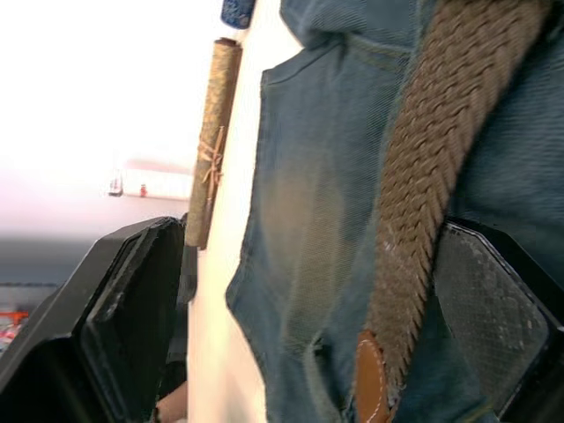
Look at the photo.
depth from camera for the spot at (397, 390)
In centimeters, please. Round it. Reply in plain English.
From the lens, the spot at (397, 390) is about 10 cm away.
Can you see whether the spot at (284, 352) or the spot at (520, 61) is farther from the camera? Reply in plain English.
In this photo, of the spot at (284, 352) and the spot at (520, 61), the more distant one is the spot at (284, 352).
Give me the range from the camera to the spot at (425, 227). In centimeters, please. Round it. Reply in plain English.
The distance from the camera to the spot at (425, 227) is 9 cm.
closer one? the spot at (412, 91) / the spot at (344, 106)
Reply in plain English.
Looking at the spot at (412, 91) and the spot at (344, 106), the camera sits closer to the spot at (412, 91).
